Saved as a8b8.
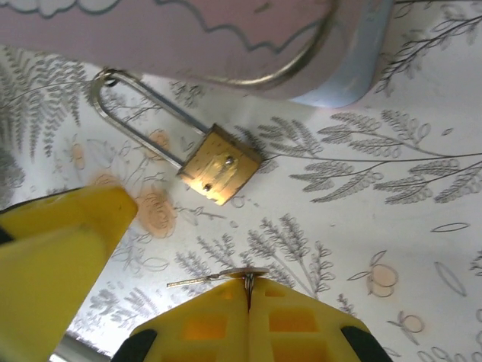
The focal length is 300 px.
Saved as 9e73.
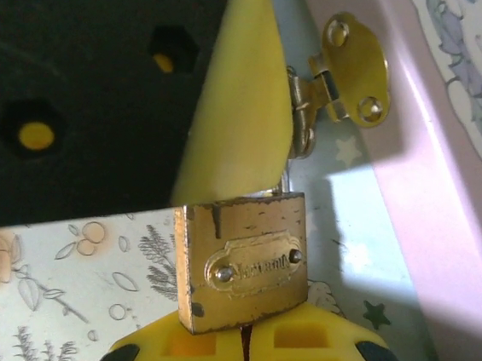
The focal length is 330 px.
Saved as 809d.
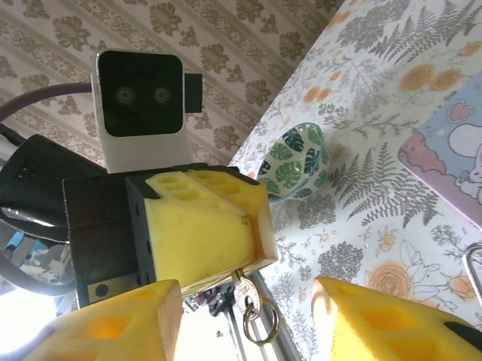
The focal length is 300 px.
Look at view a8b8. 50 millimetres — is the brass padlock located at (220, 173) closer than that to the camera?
No
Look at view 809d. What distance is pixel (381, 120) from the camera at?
About 367 millimetres
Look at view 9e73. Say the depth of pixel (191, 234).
About 62 millimetres
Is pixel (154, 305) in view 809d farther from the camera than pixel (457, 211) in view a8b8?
No
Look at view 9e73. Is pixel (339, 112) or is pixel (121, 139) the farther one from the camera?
Pixel (339, 112)
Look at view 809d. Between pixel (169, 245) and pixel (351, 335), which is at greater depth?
Pixel (169, 245)
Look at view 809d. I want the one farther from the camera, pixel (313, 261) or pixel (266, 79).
Pixel (266, 79)
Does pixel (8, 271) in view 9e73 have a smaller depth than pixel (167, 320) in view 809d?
No
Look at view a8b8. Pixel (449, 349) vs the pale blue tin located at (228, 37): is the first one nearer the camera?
No
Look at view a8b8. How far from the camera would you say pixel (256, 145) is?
About 134 millimetres
